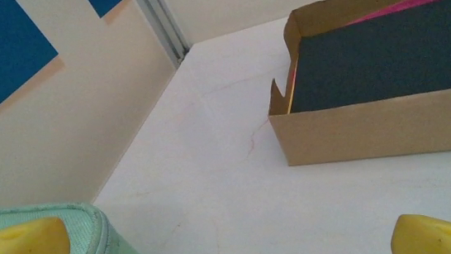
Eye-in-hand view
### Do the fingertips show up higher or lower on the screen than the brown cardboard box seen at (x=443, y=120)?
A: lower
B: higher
A

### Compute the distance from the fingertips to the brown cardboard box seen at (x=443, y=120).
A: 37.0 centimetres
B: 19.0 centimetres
B

